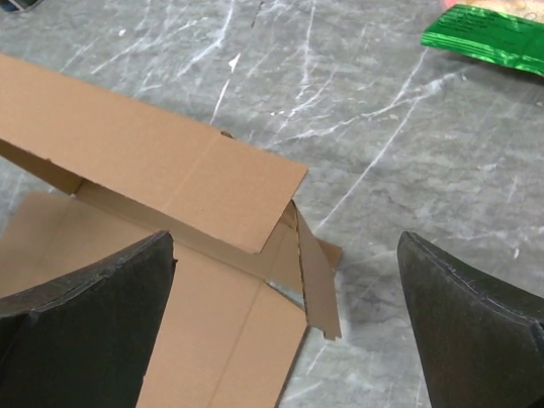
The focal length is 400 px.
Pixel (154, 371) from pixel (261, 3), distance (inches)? 17.2
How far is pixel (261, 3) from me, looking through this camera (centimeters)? 49.3
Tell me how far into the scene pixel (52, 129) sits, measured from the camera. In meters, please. 0.265
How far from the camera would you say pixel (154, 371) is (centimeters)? 39.4
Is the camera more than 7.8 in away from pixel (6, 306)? no
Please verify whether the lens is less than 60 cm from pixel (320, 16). yes
